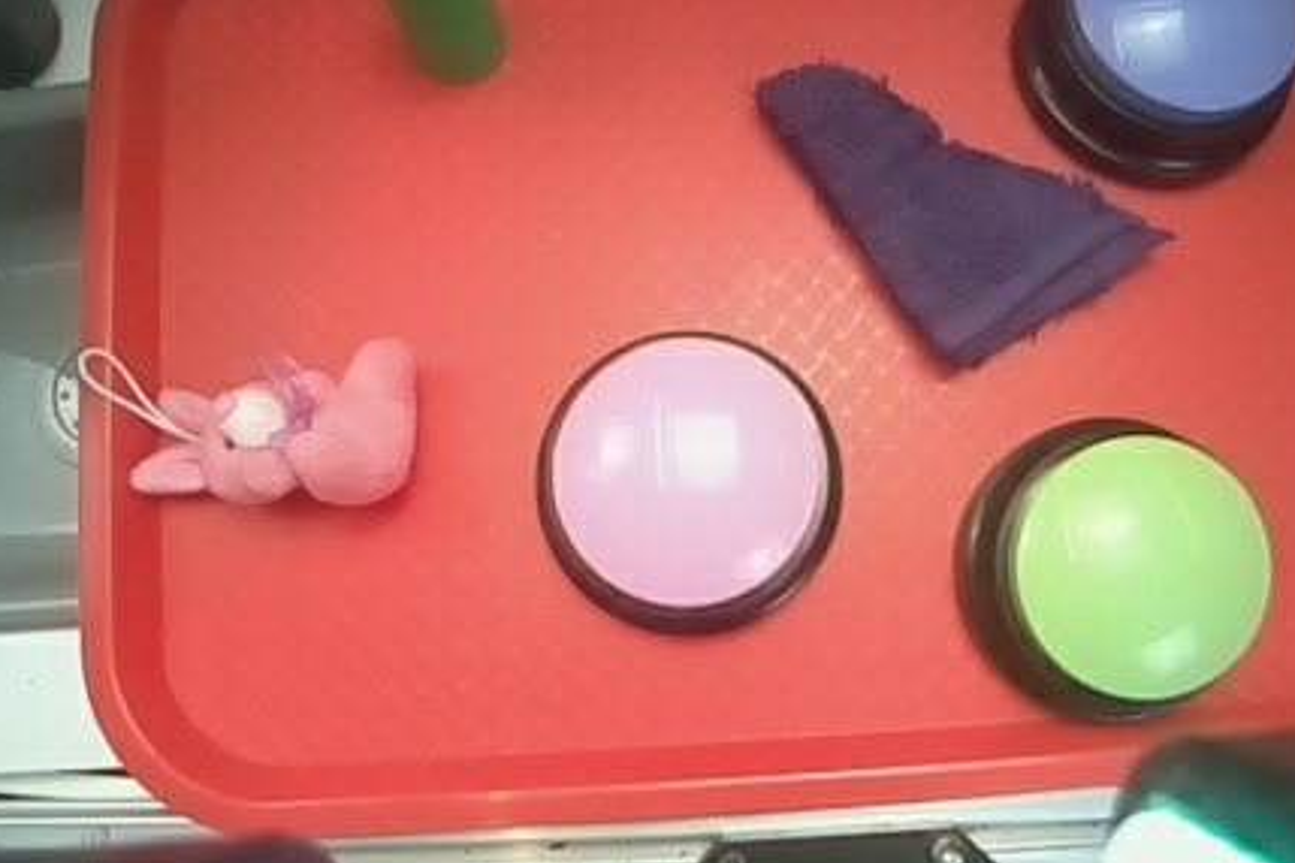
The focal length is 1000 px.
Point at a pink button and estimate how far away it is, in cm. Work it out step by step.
Pixel: (689, 475)
Opposite edges: (686, 336), (686, 629)
Span in pixels = 629 - 336 = 293 px
True span ≈ 7.8 cm
Distance from the camera = focal length * true span / span in pixels = 1000 * 7.8 / 293 = 26.6 cm
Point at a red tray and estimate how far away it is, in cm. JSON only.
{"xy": [747, 710], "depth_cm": 28.3}
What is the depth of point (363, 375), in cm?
26.7
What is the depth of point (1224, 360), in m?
0.291
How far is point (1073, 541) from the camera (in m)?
0.256
